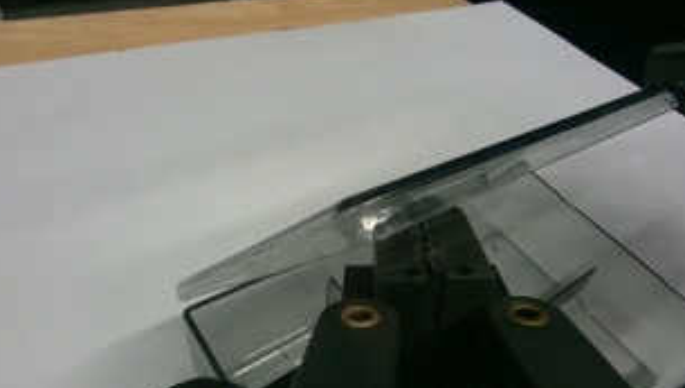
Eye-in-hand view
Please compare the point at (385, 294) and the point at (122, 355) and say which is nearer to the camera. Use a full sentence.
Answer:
Of the point at (385, 294) and the point at (122, 355), the one in front from the camera's view is the point at (385, 294).
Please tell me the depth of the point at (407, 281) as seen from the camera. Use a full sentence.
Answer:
Looking through the camera, the point at (407, 281) is about 0.076 metres away.
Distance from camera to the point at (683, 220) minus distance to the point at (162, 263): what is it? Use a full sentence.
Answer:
The extra depth of the point at (683, 220) over the point at (162, 263) is 0.089 metres.
